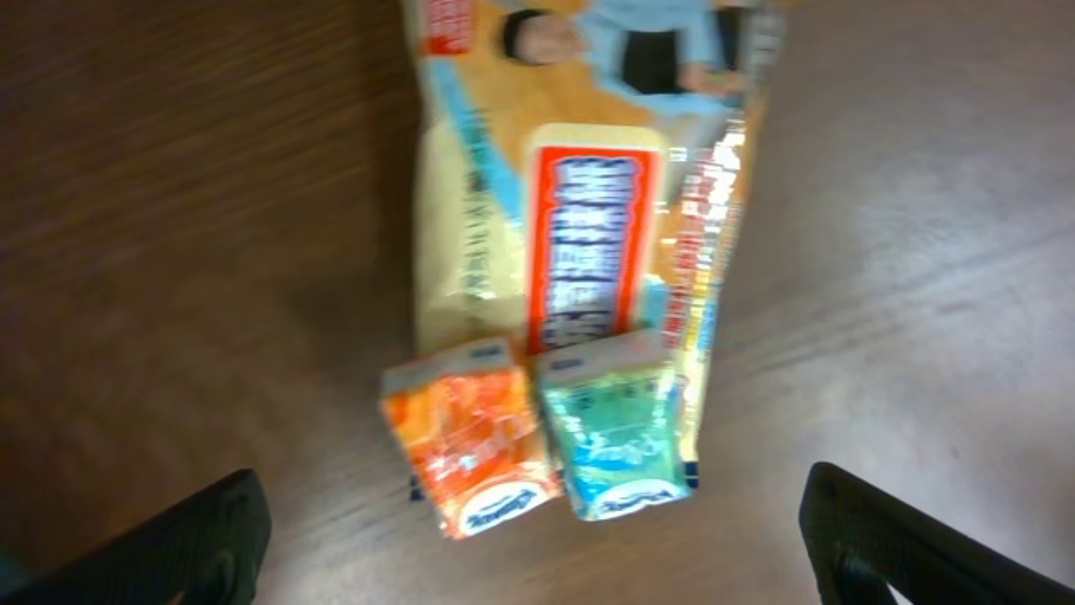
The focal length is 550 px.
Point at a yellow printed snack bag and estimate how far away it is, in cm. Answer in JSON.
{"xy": [595, 94], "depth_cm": 17.9}
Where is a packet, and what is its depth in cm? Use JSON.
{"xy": [457, 410], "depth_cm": 20.1}
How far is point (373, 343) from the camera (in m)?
0.241
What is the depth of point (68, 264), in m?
0.215
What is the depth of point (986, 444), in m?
0.302
